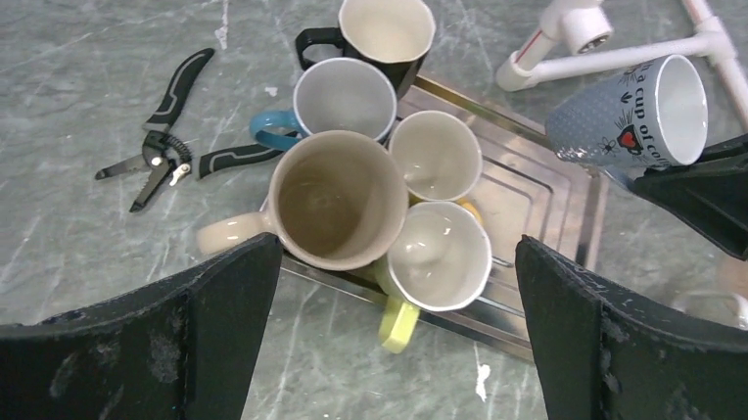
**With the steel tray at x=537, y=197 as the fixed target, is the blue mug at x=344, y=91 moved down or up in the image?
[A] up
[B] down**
B

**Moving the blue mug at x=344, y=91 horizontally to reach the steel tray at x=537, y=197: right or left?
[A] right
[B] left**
A

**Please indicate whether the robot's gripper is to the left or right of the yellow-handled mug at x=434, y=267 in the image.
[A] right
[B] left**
B

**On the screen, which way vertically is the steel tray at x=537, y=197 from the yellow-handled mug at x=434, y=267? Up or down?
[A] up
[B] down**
A

